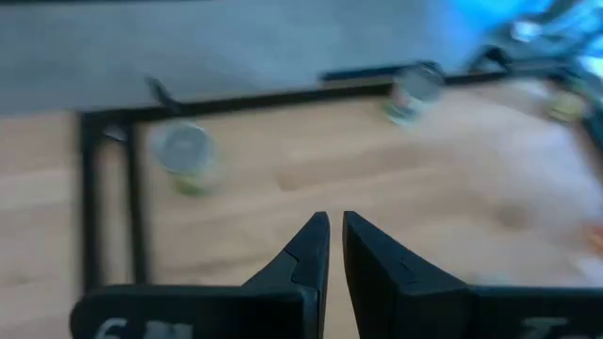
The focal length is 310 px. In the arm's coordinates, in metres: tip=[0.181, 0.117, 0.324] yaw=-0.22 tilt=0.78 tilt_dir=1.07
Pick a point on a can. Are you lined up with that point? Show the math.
Can: pixel (183, 146)
Going straight down, the gripper lands at: (245, 279)
Offset right in the image ~ -0.091 m
Offset up in the image ~ 0.143 m
Image right, in the arm's axes = (cos(yaw), sin(yaw)) = (cos(-0.22), sin(-0.22)) = (0.976, -0.218)
Image up, in the arm's axes = (-sin(yaw), cos(yaw)) = (0.218, 0.976)
Move = offset right * image right + offset up * image up = -0.091 * (0.976, -0.218) + 0.143 * (0.218, 0.976) = (-0.058, 0.159) m
New position = tip + move = (0.181, 0.117) + (-0.058, 0.159) = (0.123, 0.276) m
Length of the move = sqrt((-0.058)**2 + 0.159**2) = 0.169 m
Lined up (within 0.02 m)? 0.169 >= 0.02, so no
